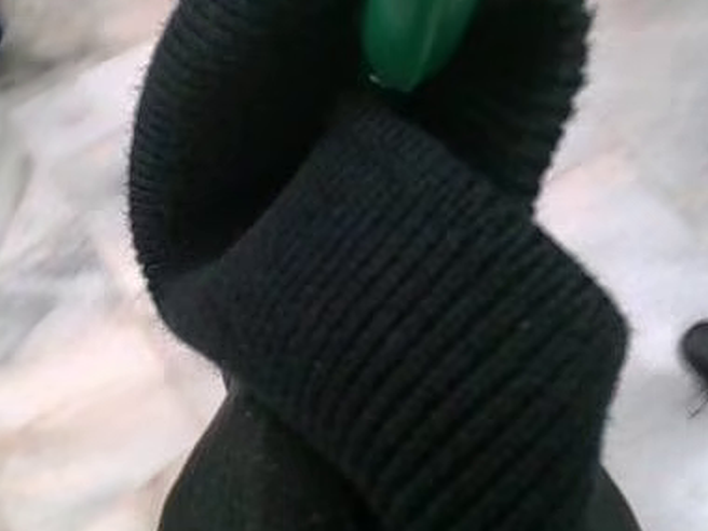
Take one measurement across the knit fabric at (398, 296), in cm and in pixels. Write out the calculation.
Real size ≈ 3.9 cm
Opposite edges: (169, 323), (587, 275)
Size in the image = √((587 - 169)² + (323 - 275)²) = 421 px
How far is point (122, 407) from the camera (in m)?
0.84
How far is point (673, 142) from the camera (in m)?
0.80
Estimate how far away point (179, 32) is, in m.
0.07
